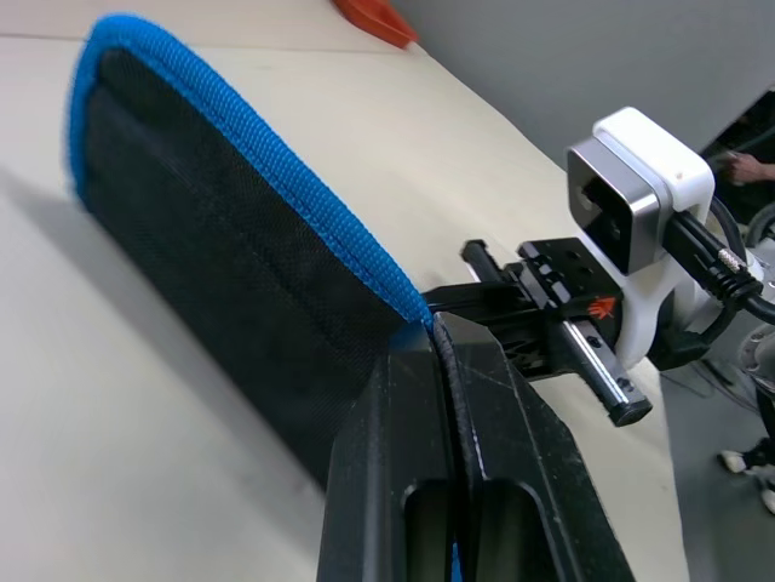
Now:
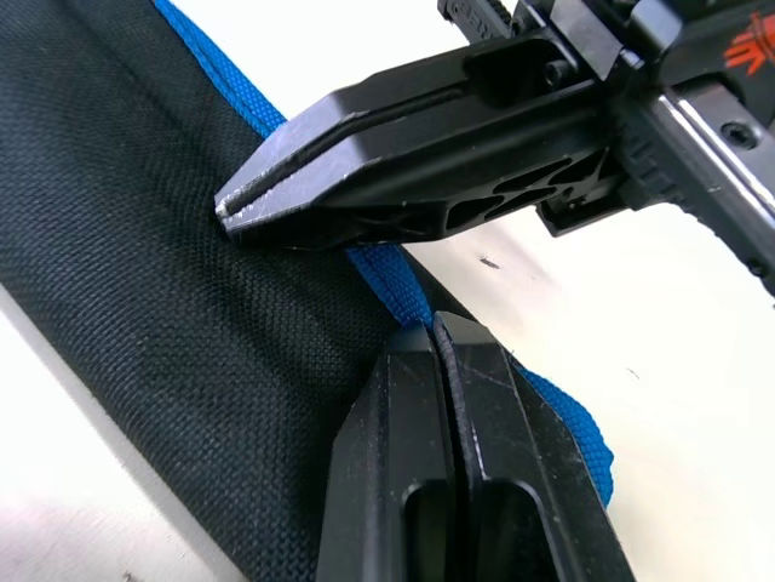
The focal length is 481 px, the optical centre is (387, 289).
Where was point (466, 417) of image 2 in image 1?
on the gripper
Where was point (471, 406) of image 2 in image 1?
on the gripper
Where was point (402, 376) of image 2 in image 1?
on the gripper
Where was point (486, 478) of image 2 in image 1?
on the gripper
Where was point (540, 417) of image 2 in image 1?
on the gripper
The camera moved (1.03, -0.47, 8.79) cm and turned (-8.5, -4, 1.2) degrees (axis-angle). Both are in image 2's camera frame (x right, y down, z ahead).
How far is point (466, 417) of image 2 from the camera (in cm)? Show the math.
Same point in image 1: it moves with the camera, so can't triangulate
Depth by eye: about 6.3 cm
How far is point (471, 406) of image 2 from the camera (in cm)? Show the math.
Same point in image 1: it moves with the camera, so can't triangulate
Depth by eye: about 6.4 cm
